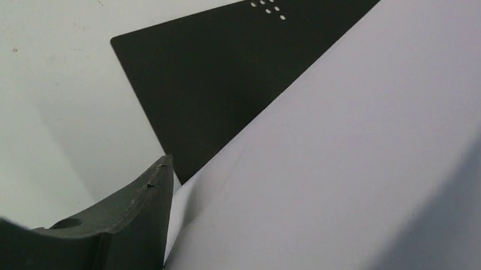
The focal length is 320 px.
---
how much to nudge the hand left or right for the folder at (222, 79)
Just about 0.5 inches to the right.
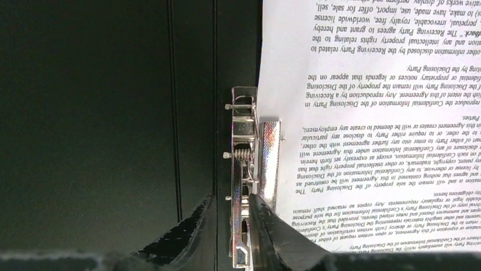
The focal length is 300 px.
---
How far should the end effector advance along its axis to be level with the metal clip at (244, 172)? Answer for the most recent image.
The metal clip at (244, 172) is 0.6 inches ahead.
